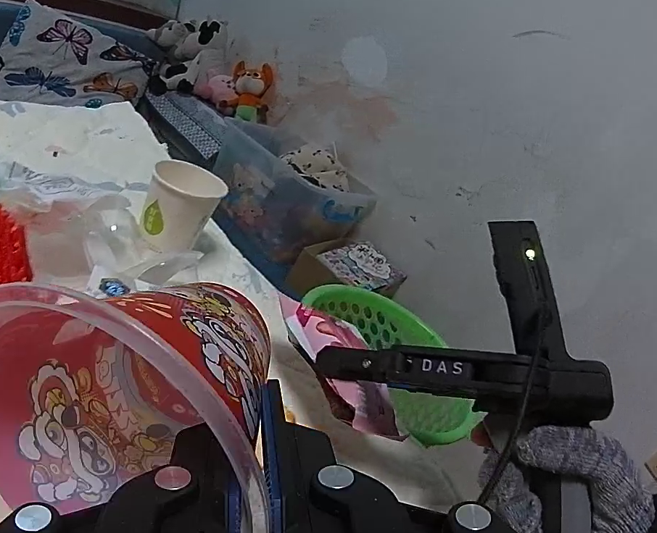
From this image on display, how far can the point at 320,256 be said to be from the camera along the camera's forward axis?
1.182m

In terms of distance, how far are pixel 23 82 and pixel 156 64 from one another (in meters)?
0.568

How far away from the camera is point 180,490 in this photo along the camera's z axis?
0.235ft

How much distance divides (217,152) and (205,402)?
137.0 cm

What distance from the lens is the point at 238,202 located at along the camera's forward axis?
4.050 feet

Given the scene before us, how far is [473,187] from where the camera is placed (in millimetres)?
1128

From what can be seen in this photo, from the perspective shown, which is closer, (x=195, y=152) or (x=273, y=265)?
(x=273, y=265)

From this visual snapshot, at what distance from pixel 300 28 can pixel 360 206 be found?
737mm

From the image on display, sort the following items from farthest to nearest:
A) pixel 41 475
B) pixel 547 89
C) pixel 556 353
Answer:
1. pixel 547 89
2. pixel 556 353
3. pixel 41 475

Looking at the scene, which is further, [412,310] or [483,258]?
[412,310]

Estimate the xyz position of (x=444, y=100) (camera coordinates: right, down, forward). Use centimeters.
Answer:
(33.7, -45.6, 115.8)

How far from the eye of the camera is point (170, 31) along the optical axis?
61.94 inches

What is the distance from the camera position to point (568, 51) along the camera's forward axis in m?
0.933

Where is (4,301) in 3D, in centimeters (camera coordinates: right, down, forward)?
(-7.3, 0.8, 8.2)

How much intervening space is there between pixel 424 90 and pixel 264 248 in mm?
646

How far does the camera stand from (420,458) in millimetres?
358

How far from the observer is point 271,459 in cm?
8.9

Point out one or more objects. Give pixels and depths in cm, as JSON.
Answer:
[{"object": "red noodle cup", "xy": [117, 403], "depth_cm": 13.0}]
